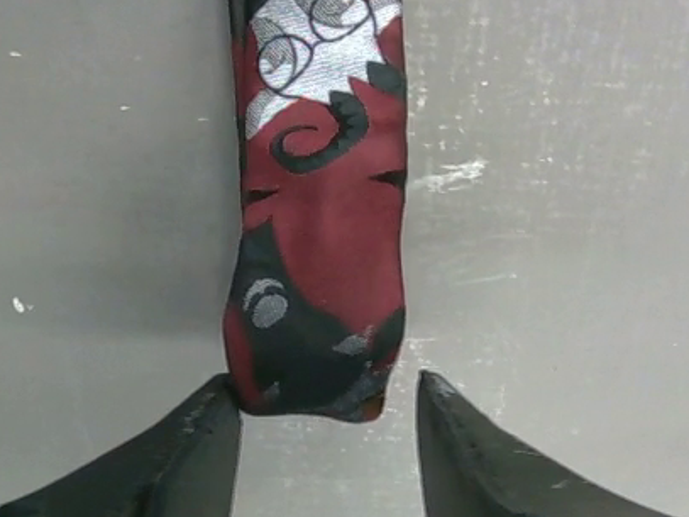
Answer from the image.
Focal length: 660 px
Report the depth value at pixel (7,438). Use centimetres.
18
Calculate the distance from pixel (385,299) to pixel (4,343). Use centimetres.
12
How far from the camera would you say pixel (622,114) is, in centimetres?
17
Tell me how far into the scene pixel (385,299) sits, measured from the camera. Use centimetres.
12
